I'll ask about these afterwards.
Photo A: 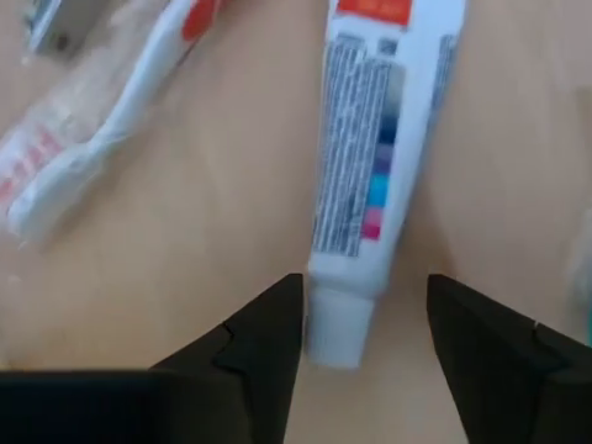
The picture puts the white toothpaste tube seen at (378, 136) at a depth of 8.9 centimeters.
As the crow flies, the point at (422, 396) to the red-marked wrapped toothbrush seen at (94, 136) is 11.7 centimeters.
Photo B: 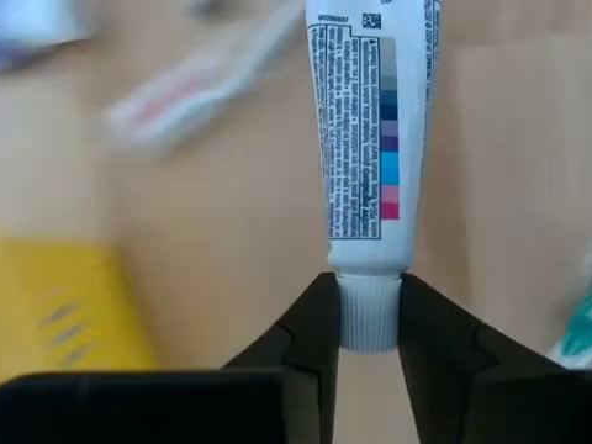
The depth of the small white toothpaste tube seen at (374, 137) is 9.3 centimeters.
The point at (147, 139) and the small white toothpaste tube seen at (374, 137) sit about 9.6 centimeters from each other.
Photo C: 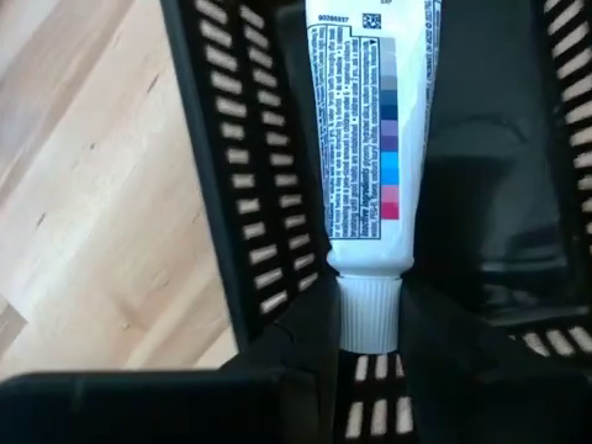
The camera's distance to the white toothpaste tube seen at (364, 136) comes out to 9.4 centimeters.
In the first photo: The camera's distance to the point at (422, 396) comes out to 10.9 centimeters.
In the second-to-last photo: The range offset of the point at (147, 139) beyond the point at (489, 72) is 2.8 centimeters.
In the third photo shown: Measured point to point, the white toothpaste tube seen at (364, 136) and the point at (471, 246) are 6.2 centimeters apart.
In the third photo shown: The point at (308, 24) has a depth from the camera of 10.0 centimeters.
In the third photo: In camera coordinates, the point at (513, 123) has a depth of 12.3 centimeters.
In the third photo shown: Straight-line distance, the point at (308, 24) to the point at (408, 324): 7.6 centimeters.
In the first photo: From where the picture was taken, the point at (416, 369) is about 10.9 centimeters away.
